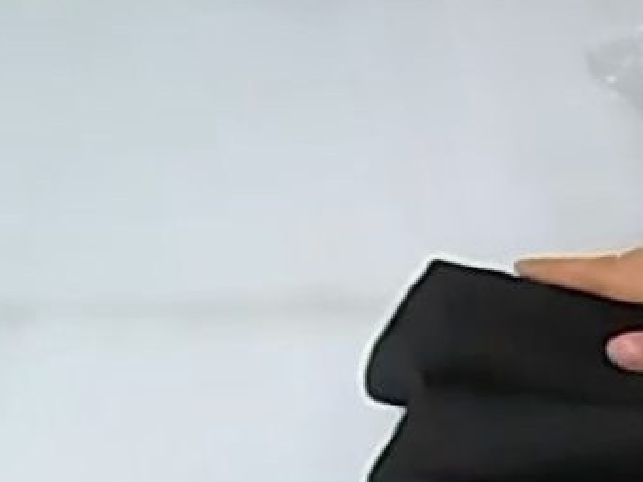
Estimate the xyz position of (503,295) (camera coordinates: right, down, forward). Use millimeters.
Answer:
(79, 24, 553)

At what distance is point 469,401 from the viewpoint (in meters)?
0.52

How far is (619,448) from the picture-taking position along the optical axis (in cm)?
49.5

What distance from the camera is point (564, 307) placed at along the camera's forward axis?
0.55 m

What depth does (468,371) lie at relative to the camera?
1.728 ft

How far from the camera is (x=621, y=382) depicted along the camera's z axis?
52.5cm

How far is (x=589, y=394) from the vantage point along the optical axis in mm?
521

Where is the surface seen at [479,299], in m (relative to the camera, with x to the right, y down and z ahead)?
(0.068, 0.025, 0.551)

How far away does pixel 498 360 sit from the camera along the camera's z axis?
1.758 feet

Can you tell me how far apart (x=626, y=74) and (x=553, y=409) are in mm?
283

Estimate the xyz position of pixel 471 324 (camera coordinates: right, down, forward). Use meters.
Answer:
(0.064, 0.035, 0.545)

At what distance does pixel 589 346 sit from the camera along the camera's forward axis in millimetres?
543

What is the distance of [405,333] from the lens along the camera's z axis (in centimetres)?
55.3

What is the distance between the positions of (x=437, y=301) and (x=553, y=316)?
0.164ft
